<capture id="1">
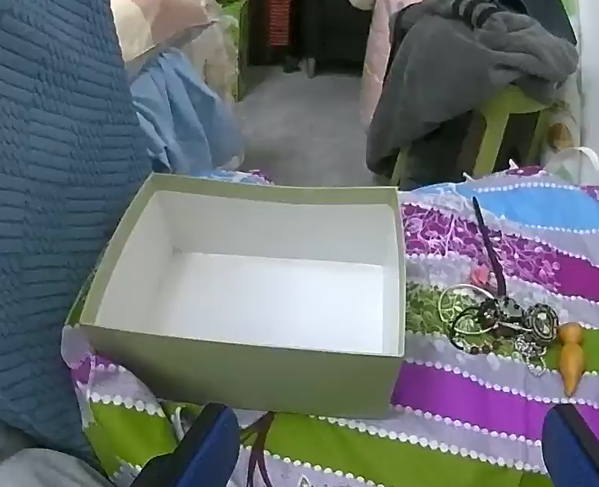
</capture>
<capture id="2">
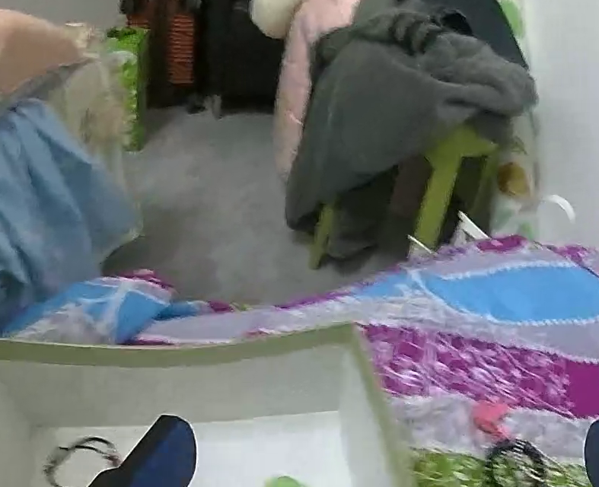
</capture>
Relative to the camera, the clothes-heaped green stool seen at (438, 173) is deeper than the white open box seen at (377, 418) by 518 mm.
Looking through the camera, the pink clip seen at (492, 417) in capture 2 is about 324 mm away.
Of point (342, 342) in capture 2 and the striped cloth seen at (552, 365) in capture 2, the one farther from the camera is the striped cloth seen at (552, 365) in capture 2.
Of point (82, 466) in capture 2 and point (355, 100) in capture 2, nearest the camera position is point (82, 466) in capture 2.
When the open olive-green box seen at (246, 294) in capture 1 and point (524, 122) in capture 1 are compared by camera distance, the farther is point (524, 122) in capture 1.
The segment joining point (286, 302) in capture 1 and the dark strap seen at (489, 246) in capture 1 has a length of 234 mm.
